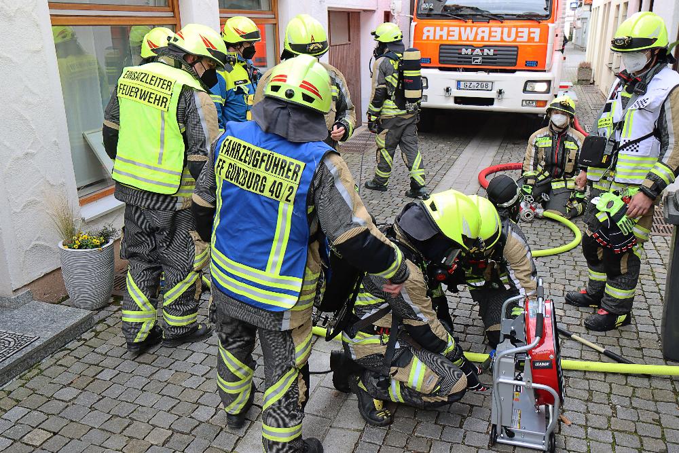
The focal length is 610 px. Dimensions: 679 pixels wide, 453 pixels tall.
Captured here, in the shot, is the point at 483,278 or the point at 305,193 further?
the point at 483,278

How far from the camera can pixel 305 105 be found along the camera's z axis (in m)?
2.75

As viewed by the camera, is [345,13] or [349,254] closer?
[349,254]

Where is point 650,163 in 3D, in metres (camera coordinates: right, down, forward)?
(2.25, -0.46, 4.40)

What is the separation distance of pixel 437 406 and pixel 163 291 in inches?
89.6

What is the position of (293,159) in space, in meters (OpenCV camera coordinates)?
(-0.21, -0.31, 2.77)

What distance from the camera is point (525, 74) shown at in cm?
1031

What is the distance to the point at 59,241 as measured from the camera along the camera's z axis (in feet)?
16.8

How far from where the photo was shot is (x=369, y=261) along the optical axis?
2824 mm

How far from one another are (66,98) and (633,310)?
539 cm

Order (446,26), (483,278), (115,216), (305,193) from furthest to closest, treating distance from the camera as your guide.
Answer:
(446,26) > (115,216) > (483,278) > (305,193)

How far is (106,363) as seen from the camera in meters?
4.30

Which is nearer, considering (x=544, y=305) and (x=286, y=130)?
(x=286, y=130)

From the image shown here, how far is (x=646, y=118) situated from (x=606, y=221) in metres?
0.78

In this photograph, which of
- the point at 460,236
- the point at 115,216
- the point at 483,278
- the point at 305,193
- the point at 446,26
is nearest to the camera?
the point at 305,193

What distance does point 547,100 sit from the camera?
10328 mm

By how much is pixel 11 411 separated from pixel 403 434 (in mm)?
2419

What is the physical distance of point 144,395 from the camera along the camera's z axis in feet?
12.9

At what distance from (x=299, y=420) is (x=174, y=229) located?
179 centimetres

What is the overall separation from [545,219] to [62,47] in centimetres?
545

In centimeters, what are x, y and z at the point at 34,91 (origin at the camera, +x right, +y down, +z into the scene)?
(-240, -106, 479)

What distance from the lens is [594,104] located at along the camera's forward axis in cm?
1525

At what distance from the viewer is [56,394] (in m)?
3.95
